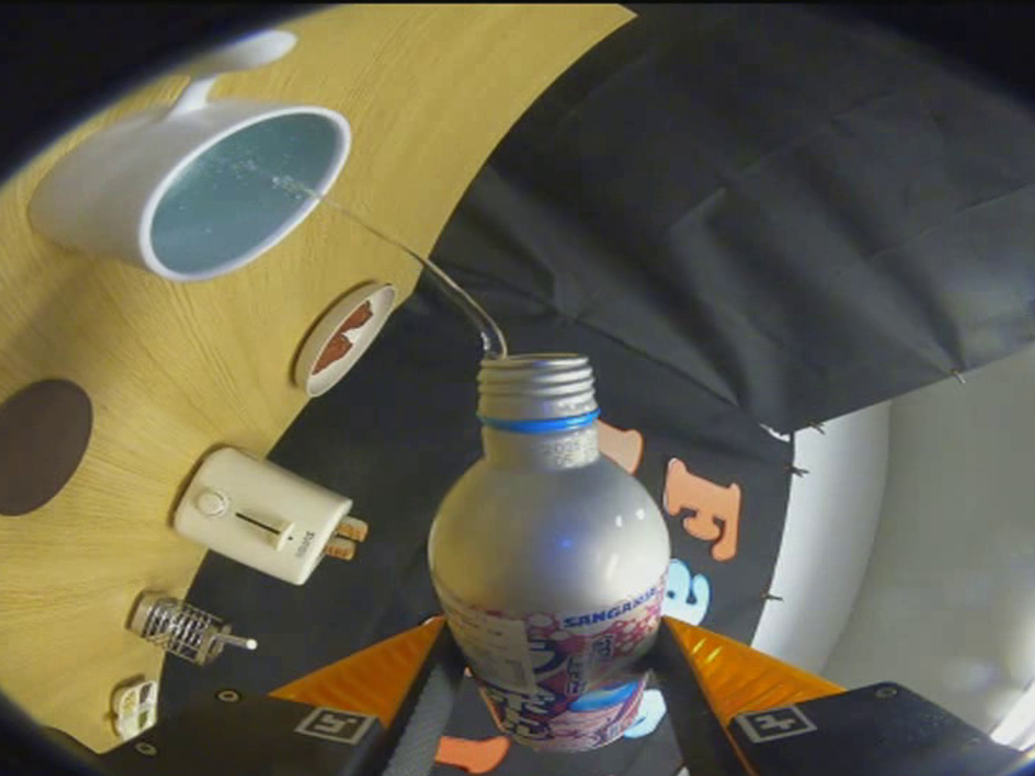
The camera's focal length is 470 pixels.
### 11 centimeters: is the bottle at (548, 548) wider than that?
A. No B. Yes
A

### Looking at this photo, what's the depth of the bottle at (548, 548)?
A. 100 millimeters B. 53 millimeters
A

